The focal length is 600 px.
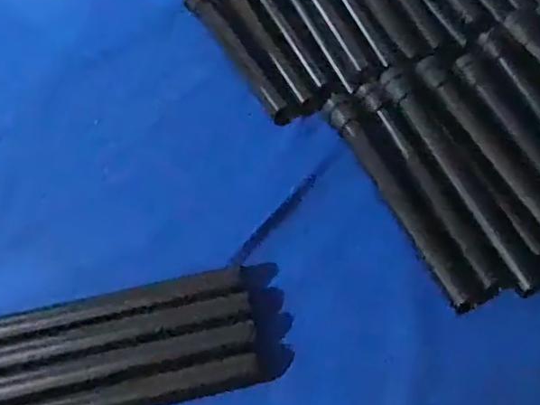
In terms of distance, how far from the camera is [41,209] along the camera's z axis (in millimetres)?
594

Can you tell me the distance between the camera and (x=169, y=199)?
0.579 meters

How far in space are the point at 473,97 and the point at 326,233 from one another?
19.5 cm

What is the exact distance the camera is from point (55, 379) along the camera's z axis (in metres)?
0.490

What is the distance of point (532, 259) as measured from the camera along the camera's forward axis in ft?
1.497

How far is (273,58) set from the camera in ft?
2.227

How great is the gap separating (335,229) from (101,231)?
0.207 metres

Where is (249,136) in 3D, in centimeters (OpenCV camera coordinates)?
(-1.6, -6.9, 61.8)

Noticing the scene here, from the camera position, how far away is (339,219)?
535mm

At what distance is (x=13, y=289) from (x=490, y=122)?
0.443 metres

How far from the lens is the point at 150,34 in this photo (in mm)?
747

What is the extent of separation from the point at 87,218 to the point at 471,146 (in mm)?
355

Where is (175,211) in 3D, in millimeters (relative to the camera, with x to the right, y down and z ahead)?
(-80, 7, 572)

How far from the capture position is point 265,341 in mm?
472

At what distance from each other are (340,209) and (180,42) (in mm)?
318

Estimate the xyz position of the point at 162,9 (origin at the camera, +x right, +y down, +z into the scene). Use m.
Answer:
(-0.127, -0.242, 0.772)

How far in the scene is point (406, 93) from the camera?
21.87 inches
